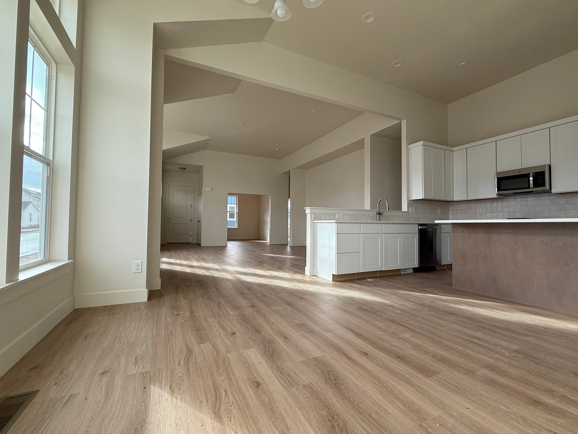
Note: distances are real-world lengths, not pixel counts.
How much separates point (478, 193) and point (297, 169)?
6257 mm

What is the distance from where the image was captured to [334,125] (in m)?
6.98

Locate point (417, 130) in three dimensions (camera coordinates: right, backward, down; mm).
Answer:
(2424, -5084, -1622)

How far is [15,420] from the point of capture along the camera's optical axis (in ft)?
3.65

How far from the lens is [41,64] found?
7.13 ft

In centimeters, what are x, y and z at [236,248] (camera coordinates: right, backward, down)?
(-164, -888, 99)

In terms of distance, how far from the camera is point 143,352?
171 centimetres

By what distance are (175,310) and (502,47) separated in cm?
527

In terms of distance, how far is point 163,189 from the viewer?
1028cm

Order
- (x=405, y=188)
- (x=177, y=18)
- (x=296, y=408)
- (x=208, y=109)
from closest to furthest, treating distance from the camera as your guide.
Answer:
(x=296, y=408)
(x=177, y=18)
(x=405, y=188)
(x=208, y=109)

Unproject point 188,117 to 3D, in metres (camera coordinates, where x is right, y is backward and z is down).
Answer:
(-2.35, -6.55, -2.34)

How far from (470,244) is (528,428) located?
254cm

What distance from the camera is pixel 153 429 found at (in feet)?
3.45

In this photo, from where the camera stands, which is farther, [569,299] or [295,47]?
[295,47]

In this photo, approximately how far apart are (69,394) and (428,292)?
10.6 feet

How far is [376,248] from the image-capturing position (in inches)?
161

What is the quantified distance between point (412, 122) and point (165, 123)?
573cm

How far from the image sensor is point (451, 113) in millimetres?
5457

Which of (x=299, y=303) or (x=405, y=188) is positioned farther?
(x=405, y=188)

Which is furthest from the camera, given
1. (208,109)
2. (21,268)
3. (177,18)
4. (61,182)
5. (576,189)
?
(208,109)

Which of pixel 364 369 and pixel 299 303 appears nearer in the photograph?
pixel 364 369

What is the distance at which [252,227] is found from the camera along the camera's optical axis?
45.9 ft

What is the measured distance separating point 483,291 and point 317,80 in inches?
143
